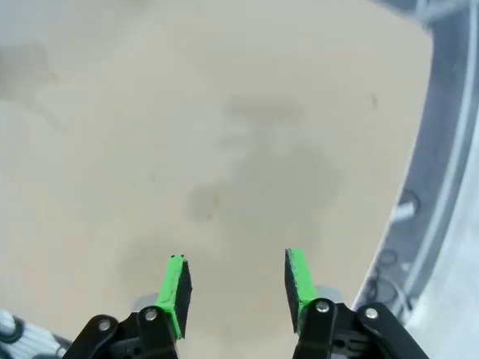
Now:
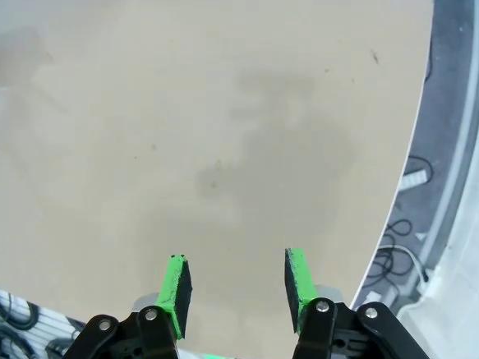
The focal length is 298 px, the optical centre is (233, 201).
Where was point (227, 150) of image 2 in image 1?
[225, 183]
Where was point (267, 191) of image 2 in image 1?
[261, 224]
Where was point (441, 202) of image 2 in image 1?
[427, 234]
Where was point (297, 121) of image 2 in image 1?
[293, 157]
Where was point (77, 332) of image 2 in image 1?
[62, 348]
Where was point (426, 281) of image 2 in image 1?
[409, 310]
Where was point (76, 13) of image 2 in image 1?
[84, 33]
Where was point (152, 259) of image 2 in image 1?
[144, 284]
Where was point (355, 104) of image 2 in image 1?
[350, 143]
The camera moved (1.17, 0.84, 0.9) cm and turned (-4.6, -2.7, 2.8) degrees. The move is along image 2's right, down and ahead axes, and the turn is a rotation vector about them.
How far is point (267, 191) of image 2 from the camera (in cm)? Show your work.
Same point in image 1: (261, 224)
Lens distortion: small
With the camera's turn undone = (261, 224) rotated by (4.6, 2.7, -2.8) degrees = (276, 198)
Shift in x = 276 - 267 = 9 px, too small to triangulate
Depth ≈ 34.5 cm
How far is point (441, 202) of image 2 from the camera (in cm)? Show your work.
Same point in image 1: (427, 234)
Lens distortion: too large to triangulate
Depth ≈ 129.2 cm
